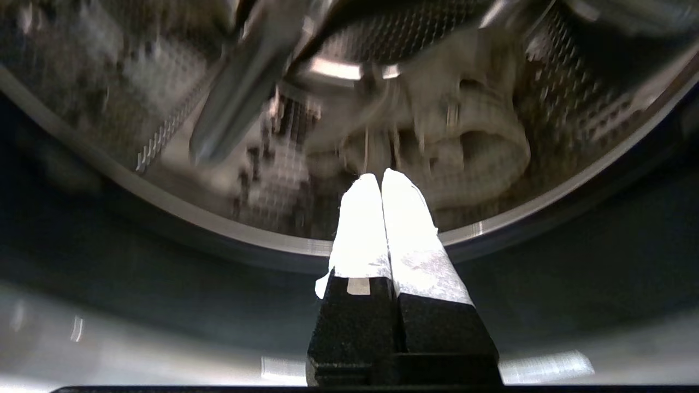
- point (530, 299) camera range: 22.0cm
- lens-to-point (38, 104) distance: 23.1cm
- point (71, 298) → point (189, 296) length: 6.8cm
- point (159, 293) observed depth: 24.7cm
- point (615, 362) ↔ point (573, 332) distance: 2.4cm
